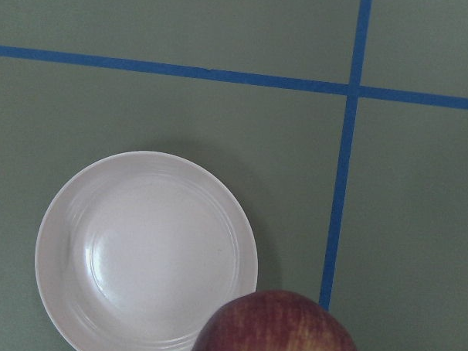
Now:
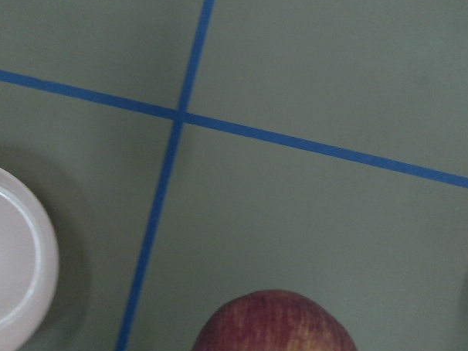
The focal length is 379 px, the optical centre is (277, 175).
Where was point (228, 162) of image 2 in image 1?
[406, 135]
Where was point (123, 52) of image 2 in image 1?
[289, 30]
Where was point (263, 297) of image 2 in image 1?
on the gripper
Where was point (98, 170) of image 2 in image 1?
[272, 154]
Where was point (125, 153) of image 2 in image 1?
[298, 134]
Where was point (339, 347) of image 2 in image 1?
on the gripper
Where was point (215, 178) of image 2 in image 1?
[394, 152]
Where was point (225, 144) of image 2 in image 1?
[403, 115]
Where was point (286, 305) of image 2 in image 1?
on the gripper
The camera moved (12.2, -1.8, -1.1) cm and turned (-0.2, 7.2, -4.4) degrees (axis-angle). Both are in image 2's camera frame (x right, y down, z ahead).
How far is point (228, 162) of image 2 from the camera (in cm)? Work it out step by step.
Same point in image 1: (406, 135)
Lens distortion: small
Corrected for the turn = (406, 135) rotated by (0.2, -7.2, 4.4) degrees = (357, 143)
Parallax in x = 357 - 228 = 129 px
Pixels from centre = 357 - 277 = 80 px
Depth = (focal length * move right - pixels from centre * move ahead) / parallax = (379 * 12.2 - 80 * (-1.1)) / 129 = (4623.8 - (-88)) / 129 = 4711.8 / 129 = 36.5 cm
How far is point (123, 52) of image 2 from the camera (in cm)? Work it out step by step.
Same point in image 1: (289, 30)
Lens distortion: small
Corrected for the turn = (289, 30) rotated by (0.2, -7.2, 4.4) degrees = (253, 28)
Parallax in x = 253 - 123 = 130 px
Pixels from centre = 253 - 277 = -24 px
Depth = (focal length * move right - pixels from centre * move ahead) / parallax = (379 * 12.2 - (-24) * (-1.1)) / 130 = (4623.8 - 26.4) / 130 = 4597.4 / 130 = 35.4 cm
